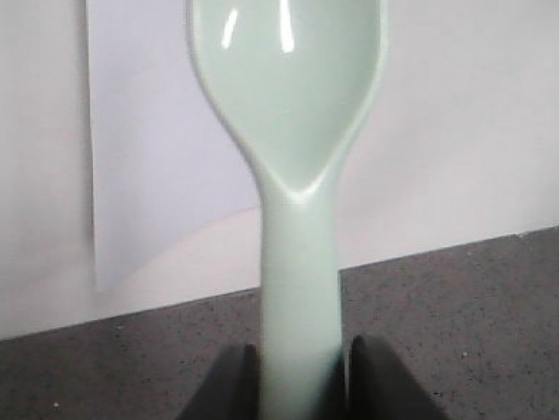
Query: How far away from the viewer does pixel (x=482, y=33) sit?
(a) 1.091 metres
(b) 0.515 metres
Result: b
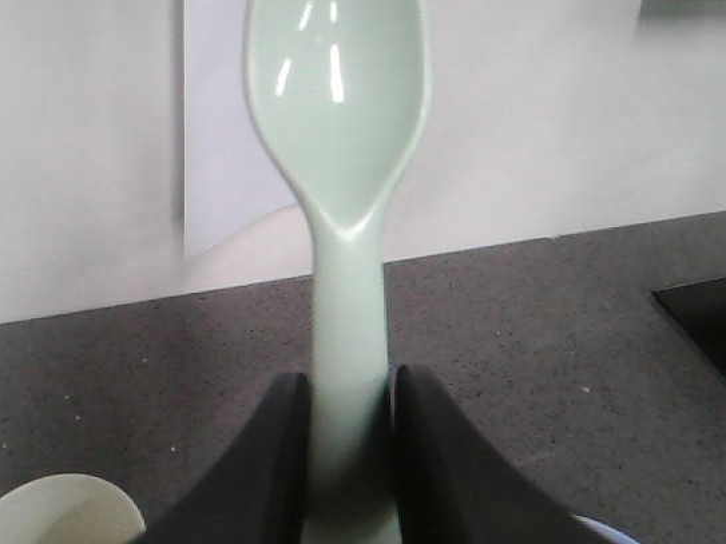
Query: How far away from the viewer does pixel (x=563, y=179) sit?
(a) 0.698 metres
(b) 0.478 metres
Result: a
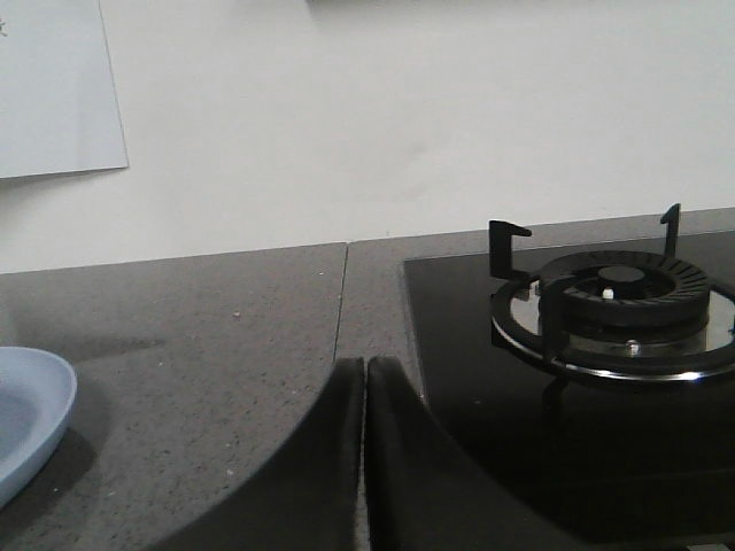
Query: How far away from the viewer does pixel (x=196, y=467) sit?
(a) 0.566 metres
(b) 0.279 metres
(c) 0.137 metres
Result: b
